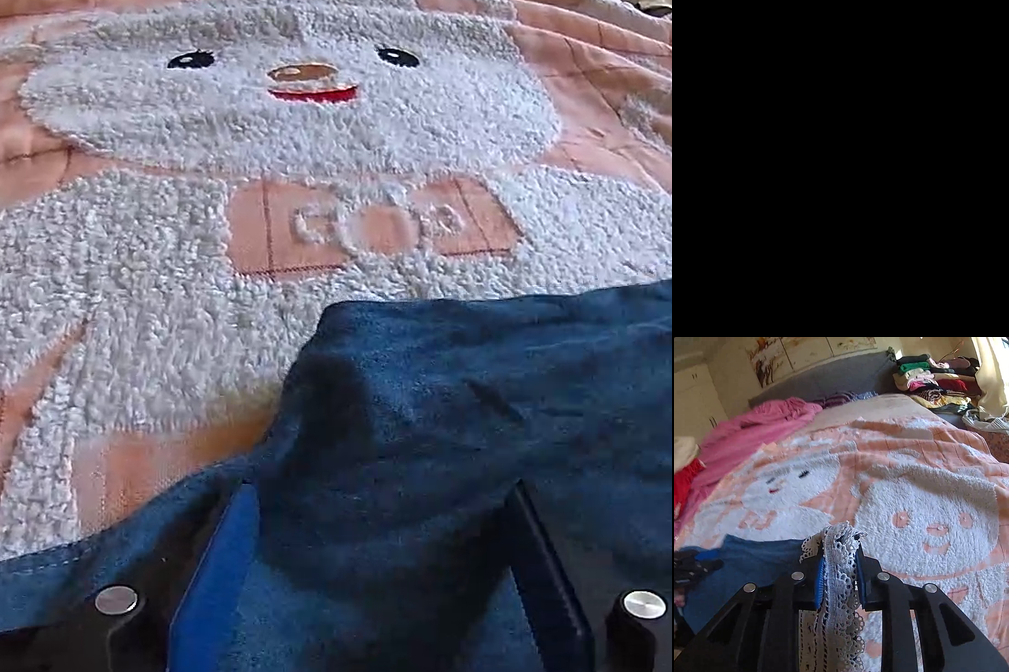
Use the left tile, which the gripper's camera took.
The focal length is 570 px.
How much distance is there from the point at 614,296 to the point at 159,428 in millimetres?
136

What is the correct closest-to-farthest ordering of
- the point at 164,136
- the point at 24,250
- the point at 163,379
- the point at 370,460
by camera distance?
the point at 370,460 < the point at 163,379 < the point at 24,250 < the point at 164,136

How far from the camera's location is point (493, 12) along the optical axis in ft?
1.16

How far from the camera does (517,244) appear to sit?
0.635 ft

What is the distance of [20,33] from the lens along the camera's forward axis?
0.29m

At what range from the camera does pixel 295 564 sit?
0.11 metres

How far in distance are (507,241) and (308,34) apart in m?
0.19

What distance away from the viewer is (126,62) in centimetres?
25.6

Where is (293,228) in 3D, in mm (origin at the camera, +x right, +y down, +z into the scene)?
(-14, -36, 186)

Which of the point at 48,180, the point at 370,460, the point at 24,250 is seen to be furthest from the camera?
the point at 48,180

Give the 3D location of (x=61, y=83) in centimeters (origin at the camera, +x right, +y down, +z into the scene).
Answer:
(-13.5, -12.4, 23.3)

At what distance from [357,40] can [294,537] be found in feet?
0.95

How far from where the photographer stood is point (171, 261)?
169 mm

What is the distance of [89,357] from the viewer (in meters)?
0.14

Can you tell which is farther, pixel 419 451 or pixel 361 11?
pixel 361 11

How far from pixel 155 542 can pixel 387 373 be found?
63 millimetres

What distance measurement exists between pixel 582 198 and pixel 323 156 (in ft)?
0.38

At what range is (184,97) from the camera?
9.20 inches

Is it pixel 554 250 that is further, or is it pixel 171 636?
pixel 554 250

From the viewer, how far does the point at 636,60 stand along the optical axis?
13.95 inches

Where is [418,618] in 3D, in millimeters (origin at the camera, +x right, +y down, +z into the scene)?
(16, 56, 102)

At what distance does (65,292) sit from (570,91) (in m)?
0.30

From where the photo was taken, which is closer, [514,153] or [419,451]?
[419,451]
